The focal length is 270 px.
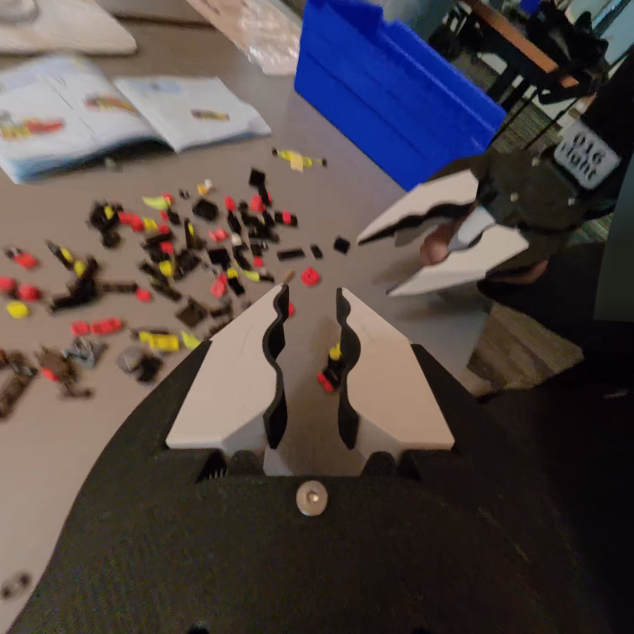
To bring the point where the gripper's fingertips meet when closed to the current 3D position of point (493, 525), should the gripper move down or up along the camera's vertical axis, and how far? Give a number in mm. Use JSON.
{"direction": "down", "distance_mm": 53}

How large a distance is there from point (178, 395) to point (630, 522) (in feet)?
0.771

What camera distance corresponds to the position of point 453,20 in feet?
8.617

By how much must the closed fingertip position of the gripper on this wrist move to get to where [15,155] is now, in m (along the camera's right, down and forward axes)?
(-0.225, -0.107, 0.046)

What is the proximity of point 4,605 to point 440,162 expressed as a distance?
50.5cm

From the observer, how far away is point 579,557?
14.5 cm

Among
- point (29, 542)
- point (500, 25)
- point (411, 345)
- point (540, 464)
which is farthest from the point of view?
point (500, 25)

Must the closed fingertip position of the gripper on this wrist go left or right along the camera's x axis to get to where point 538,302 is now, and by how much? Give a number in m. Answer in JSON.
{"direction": "right", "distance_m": 0.235}

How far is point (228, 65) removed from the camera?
1.243 ft

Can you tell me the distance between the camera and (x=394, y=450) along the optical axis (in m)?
0.064

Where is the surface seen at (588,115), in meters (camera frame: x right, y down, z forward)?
(0.168, -0.125, 0.165)

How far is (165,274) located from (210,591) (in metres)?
0.205

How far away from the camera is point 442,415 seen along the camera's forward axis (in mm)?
70

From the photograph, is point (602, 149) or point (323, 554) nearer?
point (323, 554)

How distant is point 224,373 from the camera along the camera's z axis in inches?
3.22

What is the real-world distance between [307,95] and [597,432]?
0.523 metres

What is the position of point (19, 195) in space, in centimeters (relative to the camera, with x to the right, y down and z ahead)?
(-21.5, -8.8, 19.3)

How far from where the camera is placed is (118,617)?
3.8 cm

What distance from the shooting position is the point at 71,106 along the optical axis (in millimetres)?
222

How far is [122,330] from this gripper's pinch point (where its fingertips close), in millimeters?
135

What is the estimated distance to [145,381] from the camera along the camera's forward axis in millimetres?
165

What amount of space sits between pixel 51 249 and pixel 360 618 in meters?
0.246

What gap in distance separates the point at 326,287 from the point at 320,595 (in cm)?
23.3

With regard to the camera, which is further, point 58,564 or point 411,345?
point 411,345

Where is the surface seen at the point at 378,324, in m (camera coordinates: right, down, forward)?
(0.024, 0.003, 0.105)

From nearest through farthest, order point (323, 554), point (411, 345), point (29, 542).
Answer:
1. point (323, 554)
2. point (411, 345)
3. point (29, 542)
